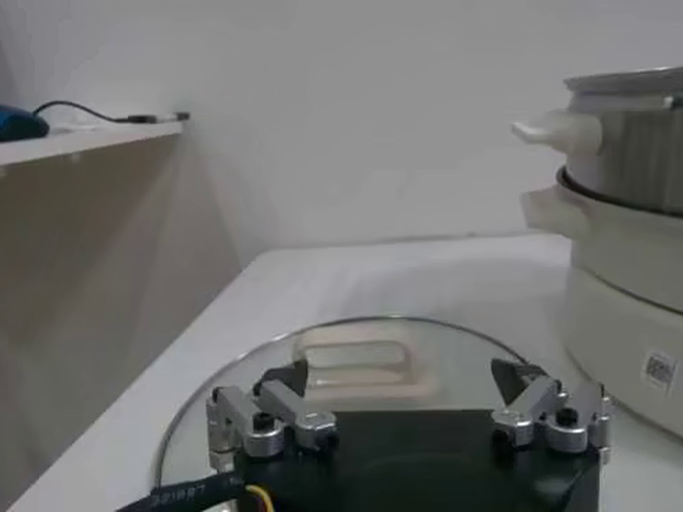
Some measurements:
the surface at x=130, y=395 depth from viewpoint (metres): 0.412
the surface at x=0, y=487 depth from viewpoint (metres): 1.060
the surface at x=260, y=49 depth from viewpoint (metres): 0.648
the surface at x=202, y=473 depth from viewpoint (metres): 0.307
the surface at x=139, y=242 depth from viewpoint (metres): 0.785
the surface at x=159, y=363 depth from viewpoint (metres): 0.456
